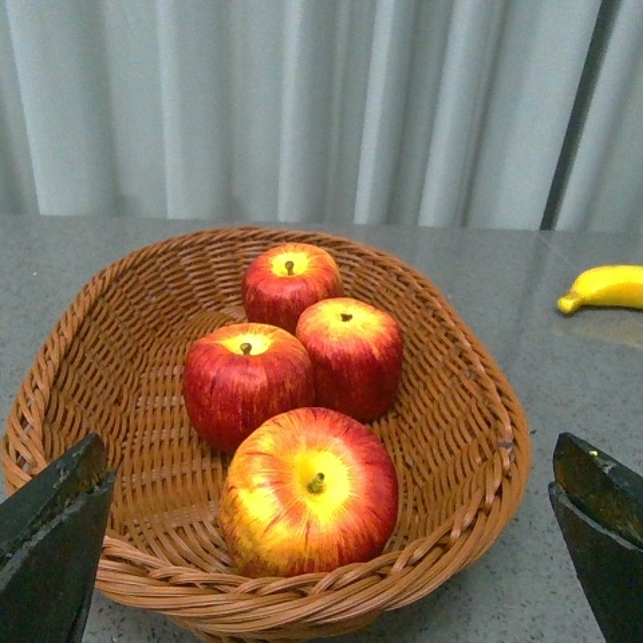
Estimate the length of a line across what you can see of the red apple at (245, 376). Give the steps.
Physical size ≈ 6.8 cm
Endpoints: (188, 412), (299, 344)
Size in the image = √((299 - 188)² + (412 - 344)²) = 130 px
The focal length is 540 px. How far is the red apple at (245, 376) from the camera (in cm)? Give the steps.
Distance = focal length × physical size / size in the image = 540 × 6.8 / 130 = 28.2 cm
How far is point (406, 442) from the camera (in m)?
0.303
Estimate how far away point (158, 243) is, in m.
0.420
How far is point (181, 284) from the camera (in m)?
0.429
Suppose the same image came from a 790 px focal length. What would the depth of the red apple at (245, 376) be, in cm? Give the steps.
Distance = focal length × physical size / size in the image = 790 × 6.8 / 130 = 41.3 cm
